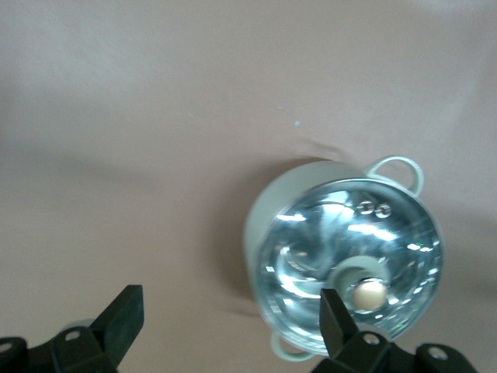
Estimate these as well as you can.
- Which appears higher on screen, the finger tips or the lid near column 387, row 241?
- The lid near column 387, row 241 is higher in the image.
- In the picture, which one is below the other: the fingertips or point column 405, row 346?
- Point column 405, row 346 appears below the fingertips in the picture.
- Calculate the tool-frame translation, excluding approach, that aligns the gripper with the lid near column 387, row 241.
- Shift 19 cm to the right and 3 cm down.
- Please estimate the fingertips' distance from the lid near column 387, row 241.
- I estimate 31 cm.
